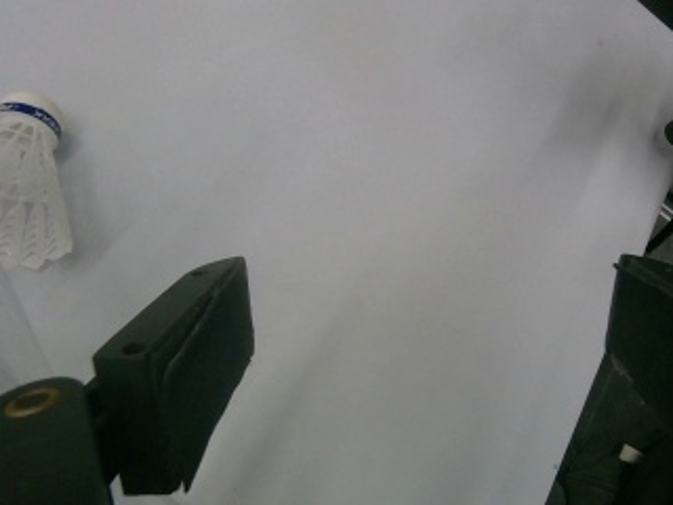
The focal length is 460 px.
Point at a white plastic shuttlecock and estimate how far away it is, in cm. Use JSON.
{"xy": [5, 163], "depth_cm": 20.9}
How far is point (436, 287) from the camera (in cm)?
27.1
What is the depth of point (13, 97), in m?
0.21
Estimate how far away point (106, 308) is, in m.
0.21
